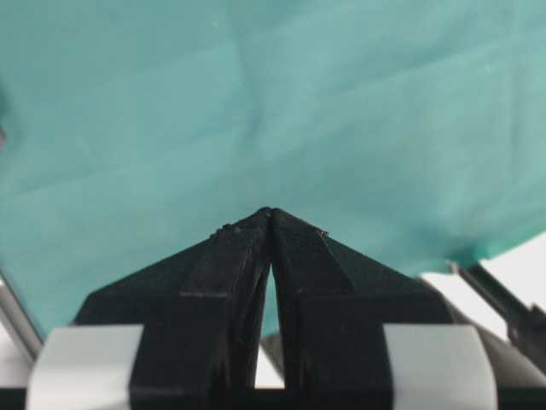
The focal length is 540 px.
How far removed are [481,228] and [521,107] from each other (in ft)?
0.448

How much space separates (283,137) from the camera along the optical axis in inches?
18.44

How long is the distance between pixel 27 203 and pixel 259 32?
22.6cm

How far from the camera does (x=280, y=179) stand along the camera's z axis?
0.487 meters

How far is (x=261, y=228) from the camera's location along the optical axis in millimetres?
143

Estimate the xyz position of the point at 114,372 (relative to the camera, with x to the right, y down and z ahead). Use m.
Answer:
(-0.020, 0.023, 0.073)

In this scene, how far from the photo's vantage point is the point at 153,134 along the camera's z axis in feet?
1.417

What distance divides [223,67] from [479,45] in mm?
237

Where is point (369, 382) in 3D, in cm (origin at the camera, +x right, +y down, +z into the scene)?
(1.4, 2.5, 7.4)

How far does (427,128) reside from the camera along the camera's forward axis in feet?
1.673

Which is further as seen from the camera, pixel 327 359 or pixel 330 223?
pixel 330 223

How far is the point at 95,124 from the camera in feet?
1.360

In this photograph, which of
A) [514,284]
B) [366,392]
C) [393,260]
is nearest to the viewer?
[366,392]

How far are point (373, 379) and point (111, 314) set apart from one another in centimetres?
4.2

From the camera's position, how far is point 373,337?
83 mm

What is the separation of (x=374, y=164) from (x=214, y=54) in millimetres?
187

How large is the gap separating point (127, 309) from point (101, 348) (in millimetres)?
14

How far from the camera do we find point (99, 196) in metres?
0.443

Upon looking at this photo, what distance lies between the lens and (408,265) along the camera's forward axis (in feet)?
1.908

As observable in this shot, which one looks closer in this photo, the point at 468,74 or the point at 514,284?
the point at 468,74

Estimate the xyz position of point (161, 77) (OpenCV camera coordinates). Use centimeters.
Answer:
(-7.8, -9.4, 41.3)

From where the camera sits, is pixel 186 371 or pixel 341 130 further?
pixel 341 130

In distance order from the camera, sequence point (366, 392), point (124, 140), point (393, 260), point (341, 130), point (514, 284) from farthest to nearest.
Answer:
point (514, 284) → point (393, 260) → point (341, 130) → point (124, 140) → point (366, 392)
